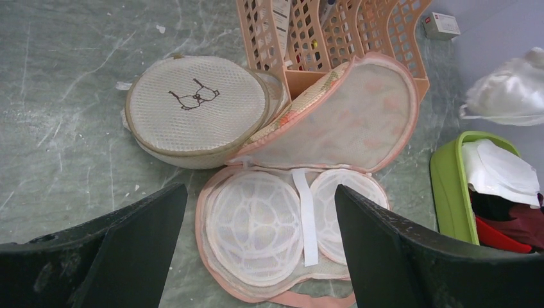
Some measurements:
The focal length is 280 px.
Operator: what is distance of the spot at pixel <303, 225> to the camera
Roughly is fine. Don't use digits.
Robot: Forty centimetres.
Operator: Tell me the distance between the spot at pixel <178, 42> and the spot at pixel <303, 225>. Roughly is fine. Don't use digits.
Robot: Thirty-two centimetres.
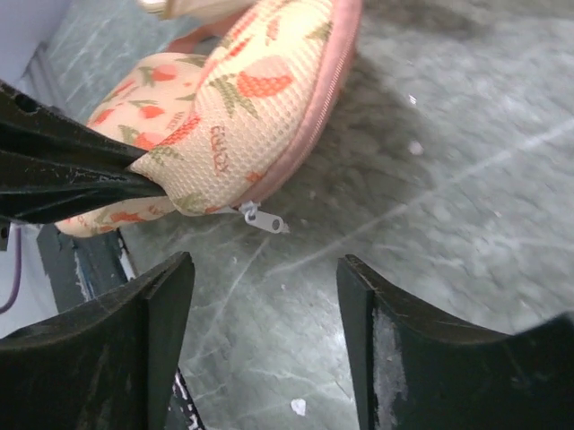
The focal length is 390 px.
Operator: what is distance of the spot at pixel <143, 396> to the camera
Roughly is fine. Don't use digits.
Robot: Nine centimetres.
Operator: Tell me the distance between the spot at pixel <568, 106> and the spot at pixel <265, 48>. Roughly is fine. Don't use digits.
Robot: Fourteen centimetres.
